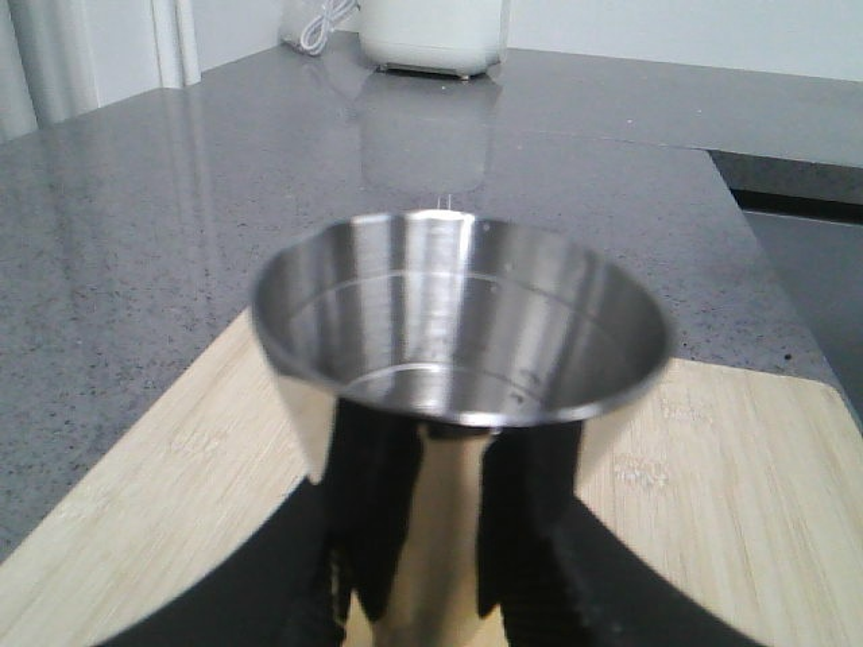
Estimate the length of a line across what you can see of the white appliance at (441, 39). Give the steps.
True span ≈ 20.8 cm
Opposite edges: (360, 39), (506, 39)
Span in pixels = 506 - 360 = 146 px
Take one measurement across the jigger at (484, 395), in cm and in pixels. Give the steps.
True span ≈ 5.7 cm
Opposite edges: (424, 211), (544, 576)
Span in pixels = sqrt((544 - 424)^2 + (576 - 211)^2) = 384 px
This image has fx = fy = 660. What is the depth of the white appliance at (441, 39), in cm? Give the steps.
Depth = focal length * true span / span in pixels = 660 * 20.8 / 146 = 94.0 cm
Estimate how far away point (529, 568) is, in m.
0.08
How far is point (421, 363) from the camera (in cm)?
12.0
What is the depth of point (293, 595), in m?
0.07
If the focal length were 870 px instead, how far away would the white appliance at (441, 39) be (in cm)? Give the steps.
Depth = focal length * true span / span in pixels = 870 * 20.8 / 146 = 123.9 cm
